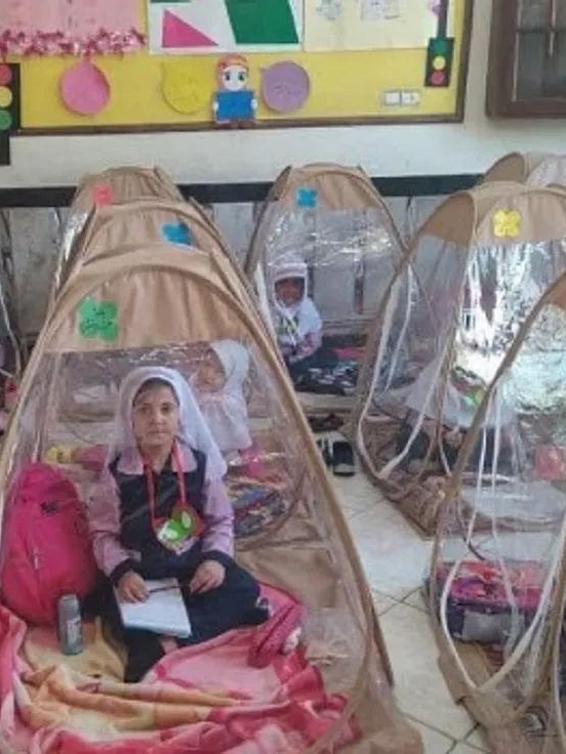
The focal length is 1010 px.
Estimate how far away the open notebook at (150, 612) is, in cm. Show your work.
Edges: (118, 607), (187, 608)
Actual span ≈ 13.6 cm
Span in pixels = √((187 − 118)² + (608 − 607)²) = 69 px
Distance = focal length × actual span ÷ span in pixels = 1010 × 13.6 ÷ 69 = 199.1 cm
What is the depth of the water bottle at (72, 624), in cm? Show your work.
Edges: (67, 593), (71, 655)
Actual span ≈ 12.3 cm
Span in pixels = √((71 − 67)² + (655 − 593)²) = 62 px
Distance = focal length × actual span ÷ span in pixels = 1010 × 12.3 ÷ 62 = 200.4 cm
